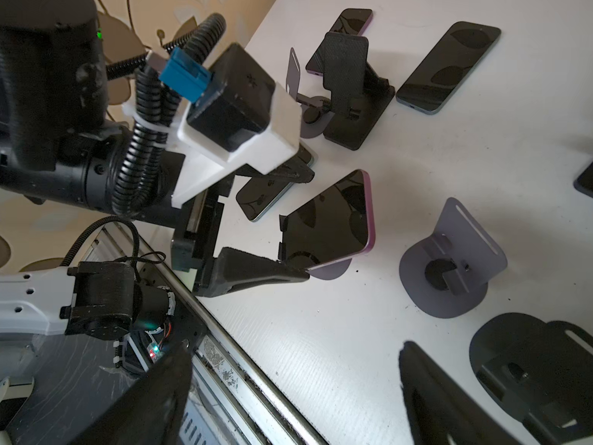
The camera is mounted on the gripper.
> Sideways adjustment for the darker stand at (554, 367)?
Right: 17.7 cm
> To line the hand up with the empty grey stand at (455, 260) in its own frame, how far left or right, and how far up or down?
Right: 15.4 cm, down: 6.2 cm
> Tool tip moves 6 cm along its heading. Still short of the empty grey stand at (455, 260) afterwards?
Yep
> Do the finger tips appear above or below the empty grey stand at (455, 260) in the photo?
Below
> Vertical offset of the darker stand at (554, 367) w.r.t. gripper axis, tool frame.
Down: 8.0 cm
